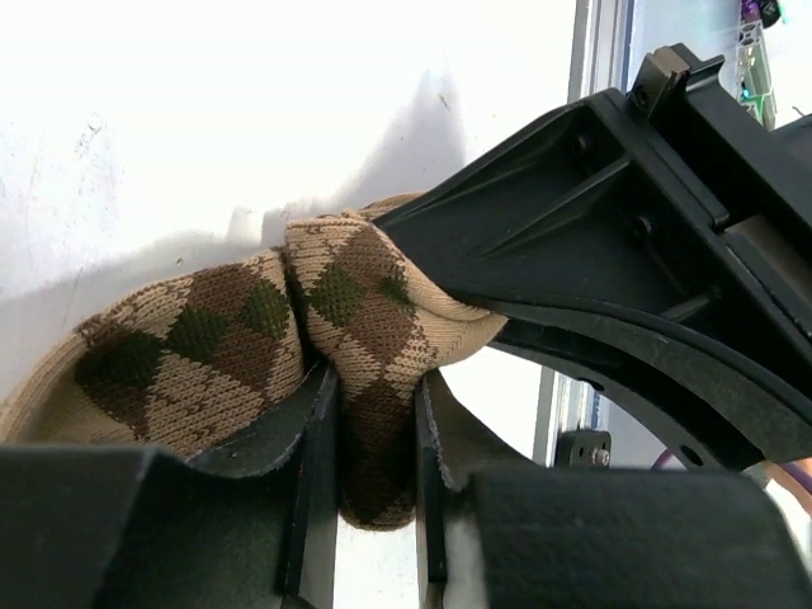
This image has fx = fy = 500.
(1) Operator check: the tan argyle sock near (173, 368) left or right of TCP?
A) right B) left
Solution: B
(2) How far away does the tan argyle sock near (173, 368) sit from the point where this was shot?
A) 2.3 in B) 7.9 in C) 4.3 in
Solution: C
